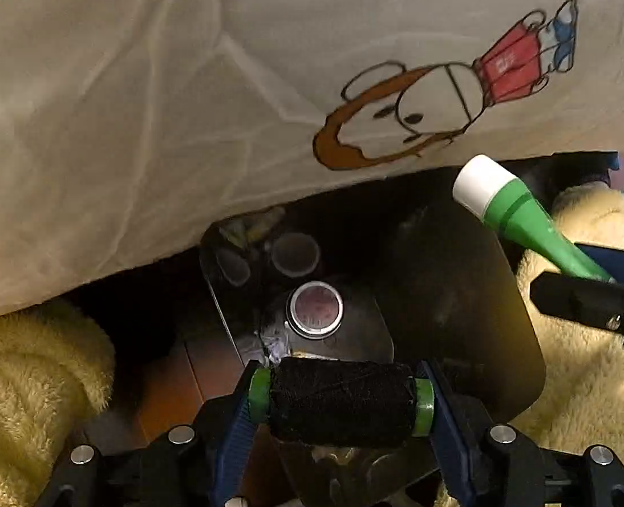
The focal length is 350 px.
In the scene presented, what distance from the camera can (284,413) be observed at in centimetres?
8.9

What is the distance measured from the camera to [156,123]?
0.08m

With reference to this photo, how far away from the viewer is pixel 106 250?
0.12 m

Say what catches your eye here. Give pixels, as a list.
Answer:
- black thread spool (340, 402)

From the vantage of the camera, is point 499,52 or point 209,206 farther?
point 209,206

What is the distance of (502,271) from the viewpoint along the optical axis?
0.20 m

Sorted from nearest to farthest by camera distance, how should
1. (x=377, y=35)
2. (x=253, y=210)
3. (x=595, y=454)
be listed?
(x=595, y=454) → (x=377, y=35) → (x=253, y=210)

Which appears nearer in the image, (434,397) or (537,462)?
(537,462)

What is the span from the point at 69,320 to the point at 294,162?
219 mm

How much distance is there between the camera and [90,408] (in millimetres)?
230

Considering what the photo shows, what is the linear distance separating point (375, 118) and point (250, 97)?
0.168ft

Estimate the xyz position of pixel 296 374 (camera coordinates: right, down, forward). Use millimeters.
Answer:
(-5, 34, 95)

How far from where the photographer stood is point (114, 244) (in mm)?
124

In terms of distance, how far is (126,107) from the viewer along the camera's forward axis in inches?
2.73

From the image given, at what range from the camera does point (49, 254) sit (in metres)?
0.10

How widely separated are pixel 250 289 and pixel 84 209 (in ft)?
0.33

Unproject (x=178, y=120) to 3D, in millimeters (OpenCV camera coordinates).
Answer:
(-35, -35, 83)
